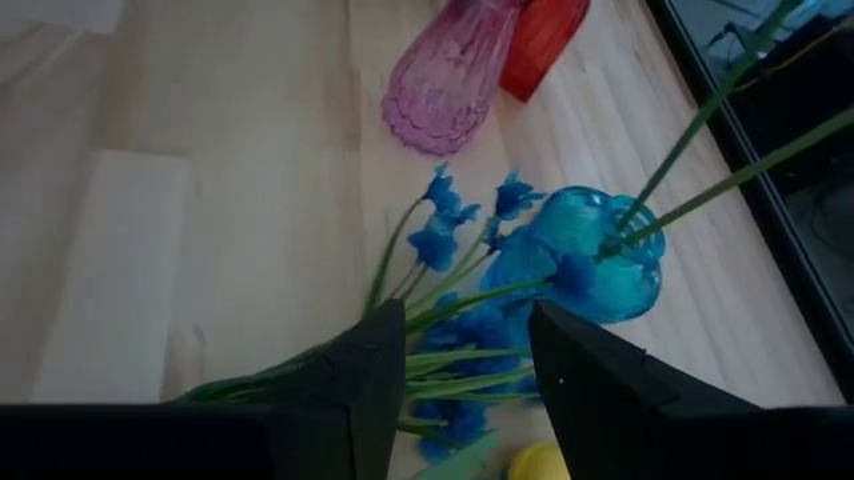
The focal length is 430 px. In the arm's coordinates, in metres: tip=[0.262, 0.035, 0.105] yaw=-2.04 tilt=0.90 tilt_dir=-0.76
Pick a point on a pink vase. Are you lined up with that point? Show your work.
Pink vase: at (446, 75)
Spot straight below the gripper: (368, 390)
Gap right in the picture ≈ 0.021 m
Gap up in the picture ≈ 0.170 m
Picture right, in the arm's axes = (cos(yaw), sin(yaw)) = (cos(-2.04), sin(-2.04)) = (-0.452, -0.892)
Picture up, in the arm's axes = (-sin(yaw), cos(yaw)) = (0.892, -0.452)
Move = gap right * picture right + gap up * picture up = 0.021 * (-0.452, -0.892) + 0.170 * (0.892, -0.452) = (0.142, -0.096) m
Goal = tip + move = (0.262, 0.035) + (0.142, -0.096) = (0.404, -0.061) m
Length of the move = sqrt(0.142^2 + (-0.096)^2) = 0.171 m
Lined up (within 0.02 m)? 0.171 >= 0.02, so no
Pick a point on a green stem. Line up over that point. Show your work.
Green stem: at (834, 127)
Spot straight below the gripper: (368, 390)
Gap right in the picture ≈ 0.121 m
Gap up in the picture ≈ 0.070 m
Picture right, in the arm's axes = (cos(yaw), sin(yaw)) = (cos(-2.04), sin(-2.04)) = (-0.452, -0.892)
Picture up, in the arm's axes = (-sin(yaw), cos(yaw)) = (0.892, -0.452)
Move = gap right * picture right + gap up * picture up = 0.121 * (-0.452, -0.892) + 0.070 * (0.892, -0.452) = (0.008, -0.140) m
Goal = tip + move = (0.262, 0.035) + (0.008, -0.140) = (0.270, -0.105) m
Length of the move = sqrt(0.008^2 + (-0.140)^2) = 0.140 m
Lined up to begin with (within 0.02 m)? 0.140 >= 0.02, so no
